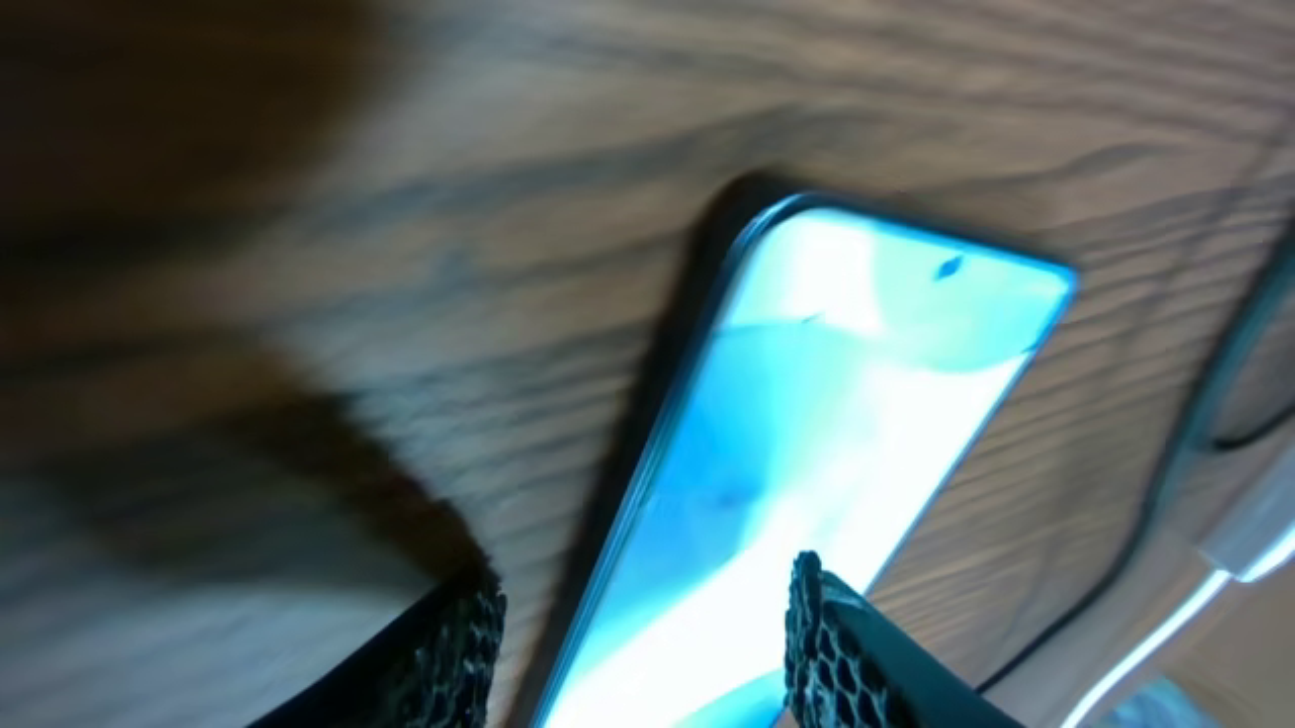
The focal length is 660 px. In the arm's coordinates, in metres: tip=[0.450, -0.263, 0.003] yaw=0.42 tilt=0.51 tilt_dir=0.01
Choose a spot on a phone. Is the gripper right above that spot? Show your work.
Phone: at (860, 322)
Where the gripper would land: (626, 568)
Error right in the image ≈ 0.036 m
Error up in the image ≈ 0.036 m
Image right, in the arm's axes = (cos(yaw), sin(yaw)) = (cos(0.42), sin(0.42)) = (0.913, 0.408)
Image up, in the arm's axes = (-sin(yaw), cos(yaw)) = (-0.408, 0.913)
Move = error right × image right + error up × image up = 0.036 × (0.913, 0.408) + 0.036 × (-0.408, 0.913) = (0.018, 0.048) m
Goal = tip + move = (0.450, -0.263) + (0.018, 0.048) = (0.468, -0.215) m
Length of the move = √(0.018² + 0.048²) = 0.051 m
Lined up (within 0.02 m)? 0.051 ≥ 0.02, so no
